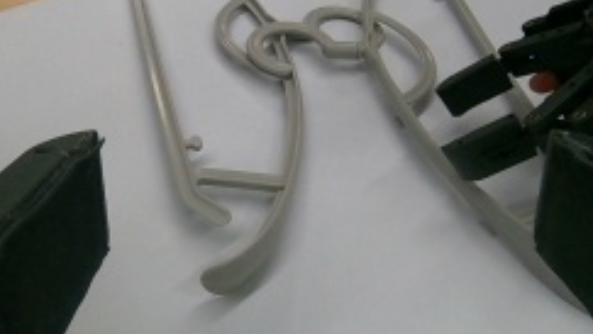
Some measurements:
### I want to know how far the spot at pixel [362, 332] is from the camera.
around 244 millimeters

### Distance from the spot at pixel [113, 320] to the spot at pixel [406, 281]?
around 137 millimeters

### Determine whether the spot at pixel [137, 91] is positioned at a distance of less than 270 millimeters from the camera.
no

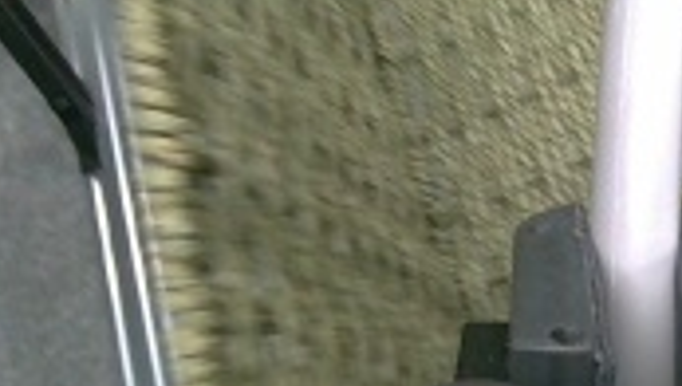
### I want to know how far the spot at pixel [305, 352] is from the camera.
around 147 millimeters

### Distance from the spot at pixel [388, 9] to the spot at pixel [380, 171]?
around 72 millimeters

### Determine whether the spot at pixel [45, 147] is positioned at a distance of less than 630 millimeters from the camera.
no

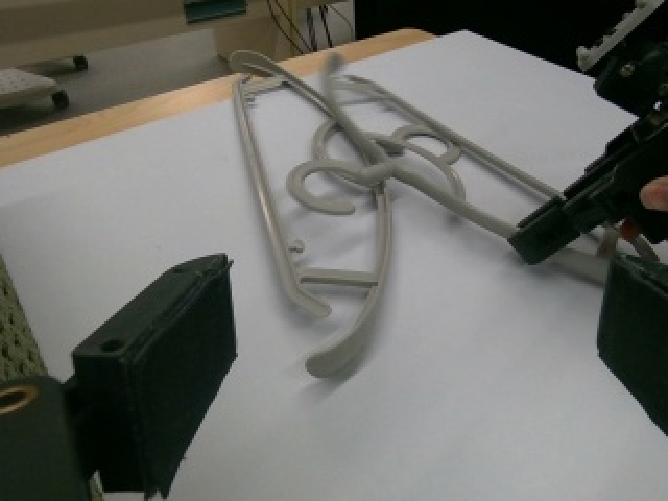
### I want to know how far the spot at pixel [543, 113] is from the camera.
around 456 millimeters

### Distance from the spot at pixel [543, 113] to the spot at pixel [433, 301]?
around 296 millimeters

### Determine whether the spot at pixel [401, 24] is positioned at a distance of less than 3000 millimeters from the camera.
yes

